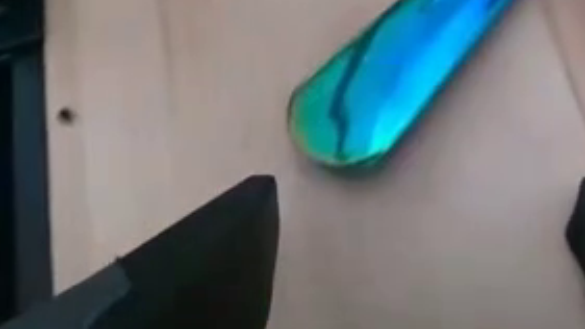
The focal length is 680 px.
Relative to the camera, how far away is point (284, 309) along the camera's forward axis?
0.115 metres

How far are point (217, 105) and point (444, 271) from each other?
5.2 centimetres

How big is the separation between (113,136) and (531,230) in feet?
0.257

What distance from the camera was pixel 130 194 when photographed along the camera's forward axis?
0.422 ft

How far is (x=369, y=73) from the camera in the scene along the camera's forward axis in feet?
0.378

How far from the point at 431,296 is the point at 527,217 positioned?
2.0cm

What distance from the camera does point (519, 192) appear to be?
110mm

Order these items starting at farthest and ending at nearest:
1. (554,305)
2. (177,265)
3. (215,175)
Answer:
(215,175), (554,305), (177,265)

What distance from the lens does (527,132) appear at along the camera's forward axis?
0.112m

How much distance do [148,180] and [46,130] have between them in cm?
2.5

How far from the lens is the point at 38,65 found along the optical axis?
143mm

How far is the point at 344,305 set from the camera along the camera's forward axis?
0.113 meters

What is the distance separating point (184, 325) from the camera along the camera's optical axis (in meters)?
0.070

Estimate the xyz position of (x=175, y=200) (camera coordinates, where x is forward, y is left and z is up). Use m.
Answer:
(0.126, 0.020, -0.006)

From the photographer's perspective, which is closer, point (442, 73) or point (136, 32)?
point (442, 73)

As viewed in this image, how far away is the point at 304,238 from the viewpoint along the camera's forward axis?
11.8 centimetres

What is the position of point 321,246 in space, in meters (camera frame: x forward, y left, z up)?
(0.117, -0.005, -0.014)

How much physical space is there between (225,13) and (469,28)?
0.160 feet

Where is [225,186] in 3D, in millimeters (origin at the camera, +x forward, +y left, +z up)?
(124, 11, -4)

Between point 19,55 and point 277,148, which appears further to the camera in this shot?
point 19,55

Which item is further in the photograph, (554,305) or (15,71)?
(15,71)

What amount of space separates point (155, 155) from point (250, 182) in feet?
0.106

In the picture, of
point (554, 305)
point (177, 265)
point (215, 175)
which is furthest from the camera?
point (215, 175)
